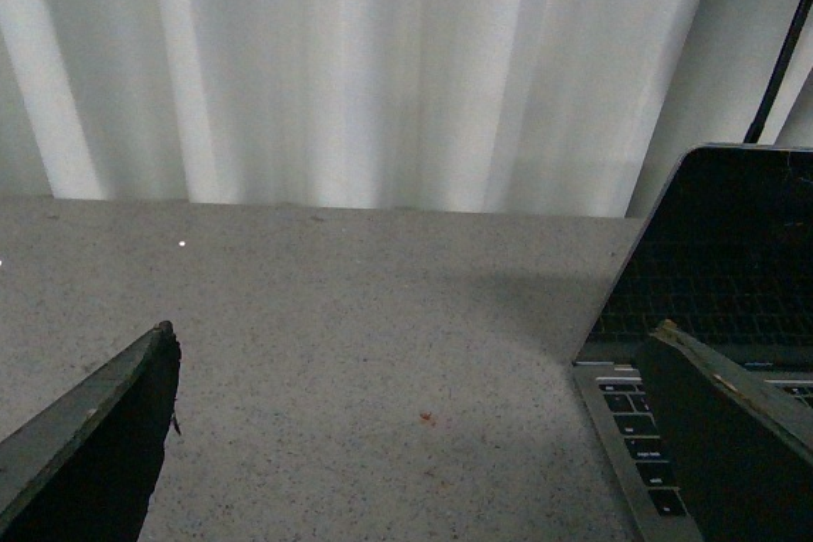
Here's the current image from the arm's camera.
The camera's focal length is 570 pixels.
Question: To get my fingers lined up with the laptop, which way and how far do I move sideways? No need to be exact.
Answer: 9 inches to the right.

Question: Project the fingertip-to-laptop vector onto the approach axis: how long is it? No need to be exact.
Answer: 9 inches.

